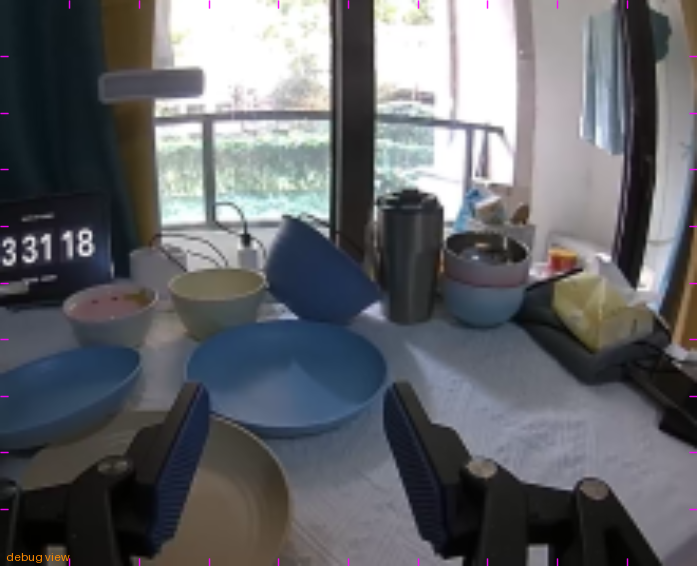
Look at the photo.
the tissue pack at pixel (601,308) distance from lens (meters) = 0.40
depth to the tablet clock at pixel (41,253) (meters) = 0.48
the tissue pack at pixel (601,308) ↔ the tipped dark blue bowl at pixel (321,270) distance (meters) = 0.33
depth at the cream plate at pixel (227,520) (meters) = 0.22
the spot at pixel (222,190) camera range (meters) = 2.08
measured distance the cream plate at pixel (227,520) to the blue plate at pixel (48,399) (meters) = 0.23
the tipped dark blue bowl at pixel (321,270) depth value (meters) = 0.44
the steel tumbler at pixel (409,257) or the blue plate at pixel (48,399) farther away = steel tumbler
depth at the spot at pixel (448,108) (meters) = 2.21
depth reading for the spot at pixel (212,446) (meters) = 0.27
